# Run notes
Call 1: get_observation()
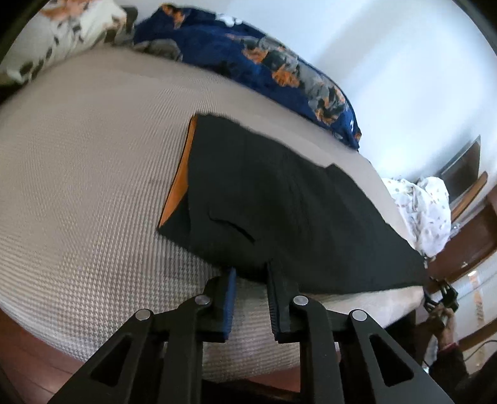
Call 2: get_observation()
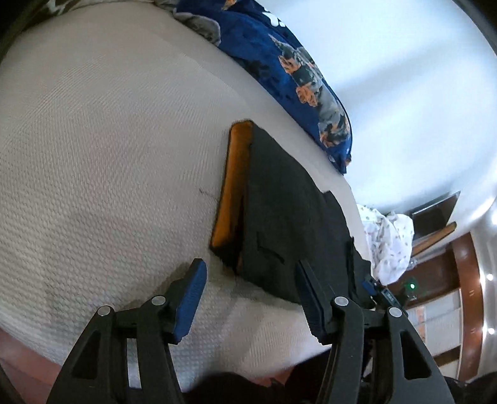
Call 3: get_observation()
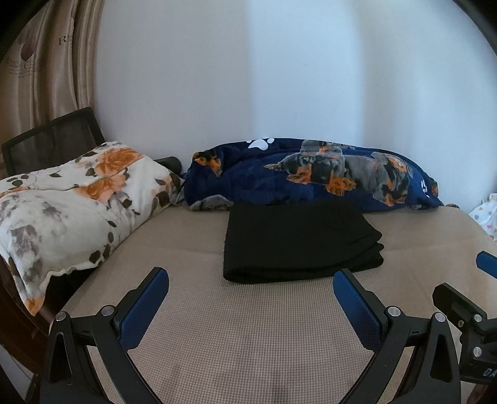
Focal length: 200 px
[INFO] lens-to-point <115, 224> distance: 0.369 metres
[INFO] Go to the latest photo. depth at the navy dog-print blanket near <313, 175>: 0.472 metres
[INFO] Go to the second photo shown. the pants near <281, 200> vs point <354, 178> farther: point <354, 178>
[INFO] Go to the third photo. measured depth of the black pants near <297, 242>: 0.335 metres
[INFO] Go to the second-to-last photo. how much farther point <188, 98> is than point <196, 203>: 0.042 metres
